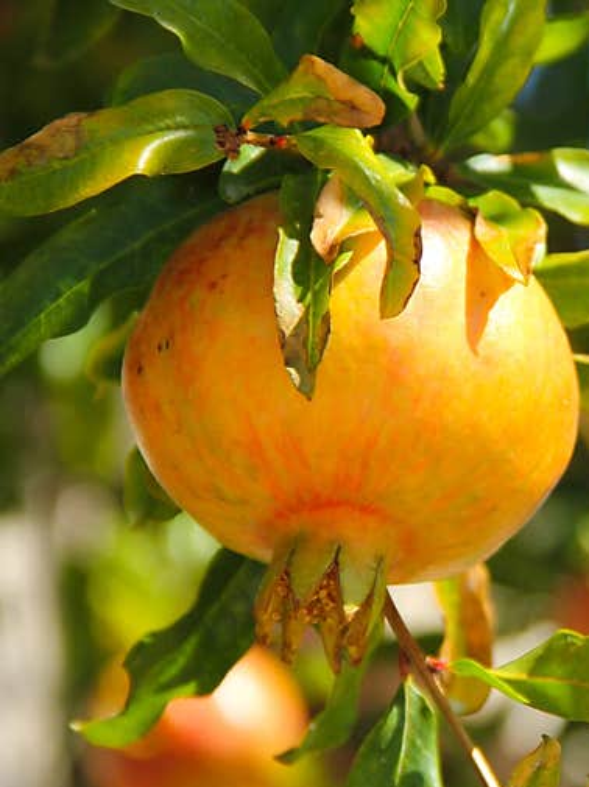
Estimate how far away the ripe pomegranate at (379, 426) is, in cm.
124.1
